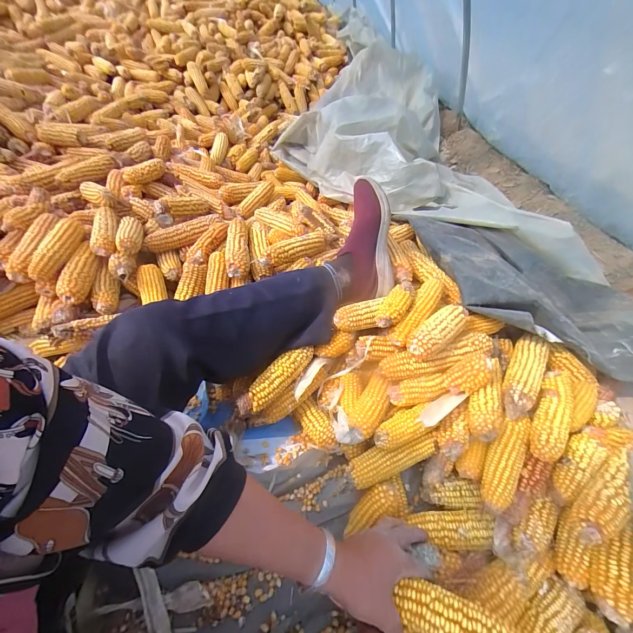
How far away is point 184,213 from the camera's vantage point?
2.364ft

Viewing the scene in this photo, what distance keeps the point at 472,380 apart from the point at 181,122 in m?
1.244

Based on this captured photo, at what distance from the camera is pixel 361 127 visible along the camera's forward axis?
933 mm

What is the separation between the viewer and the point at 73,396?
0.679 ft

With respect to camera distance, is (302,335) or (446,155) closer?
(302,335)

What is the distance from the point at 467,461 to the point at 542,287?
1.472 ft

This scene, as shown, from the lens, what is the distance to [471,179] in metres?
1.183

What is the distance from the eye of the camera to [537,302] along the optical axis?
52.2 centimetres

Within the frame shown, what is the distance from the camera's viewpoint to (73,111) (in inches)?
37.70

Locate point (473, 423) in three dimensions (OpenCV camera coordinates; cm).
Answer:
(24.4, 16.7, 47.9)

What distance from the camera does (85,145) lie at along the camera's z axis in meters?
0.847

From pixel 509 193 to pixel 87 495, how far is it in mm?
1344

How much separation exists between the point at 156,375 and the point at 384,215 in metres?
0.479

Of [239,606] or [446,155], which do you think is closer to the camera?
[239,606]

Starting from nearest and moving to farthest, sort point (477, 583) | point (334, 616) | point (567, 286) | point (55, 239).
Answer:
point (477, 583) → point (334, 616) → point (55, 239) → point (567, 286)

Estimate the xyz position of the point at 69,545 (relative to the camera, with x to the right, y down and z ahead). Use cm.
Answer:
(-16.8, 15.6, 20.9)

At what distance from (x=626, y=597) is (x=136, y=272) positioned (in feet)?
2.857

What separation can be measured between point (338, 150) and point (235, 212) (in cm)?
39.2

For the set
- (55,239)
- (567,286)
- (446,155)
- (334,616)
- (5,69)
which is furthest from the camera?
(446,155)

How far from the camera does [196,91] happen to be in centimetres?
118.1

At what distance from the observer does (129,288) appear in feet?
2.094

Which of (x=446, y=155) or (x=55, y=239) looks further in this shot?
(x=446, y=155)

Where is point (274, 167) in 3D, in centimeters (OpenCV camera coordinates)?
(-15.1, -52.9, 109.4)
